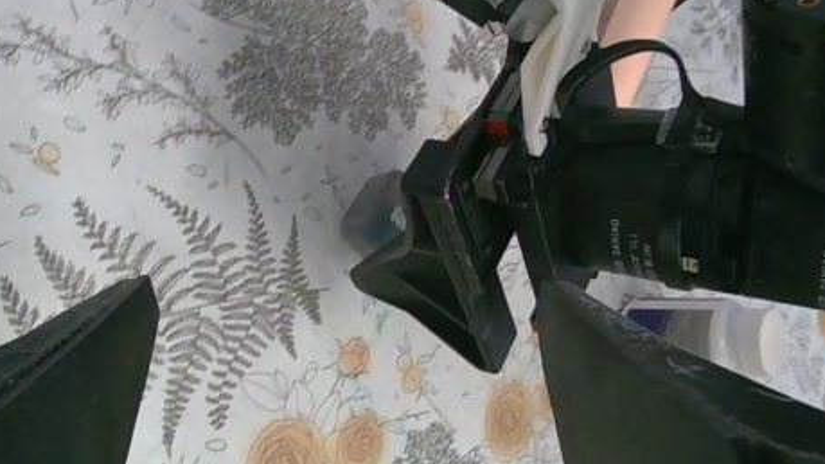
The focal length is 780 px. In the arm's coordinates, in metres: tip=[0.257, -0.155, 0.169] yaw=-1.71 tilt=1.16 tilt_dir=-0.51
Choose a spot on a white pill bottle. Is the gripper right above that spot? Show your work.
White pill bottle: pixel (732, 331)
Going straight down, the gripper lands at: (54, 307)
Gap right in the picture ≈ 0.356 m
Gap up in the picture ≈ -0.012 m
Picture right, in the arm's axes = (cos(yaw), sin(yaw)) = (cos(-1.71), sin(-1.71)) = (-0.139, -0.990)
Picture up, in the arm's axes = (-sin(yaw), cos(yaw)) = (0.990, -0.139)
Move = gap right * picture right + gap up * picture up = 0.356 * (-0.139, -0.990) + (-0.012) * (0.990, -0.139) = (-0.061, -0.351) m
New position = tip + move = (0.257, -0.155) + (-0.061, -0.351) = (0.196, -0.506) m
Length of the move = sqrt((-0.061)^2 + (-0.351)^2) = 0.356 m
Lined up (within 0.02 m)? 0.356 >= 0.02, so no
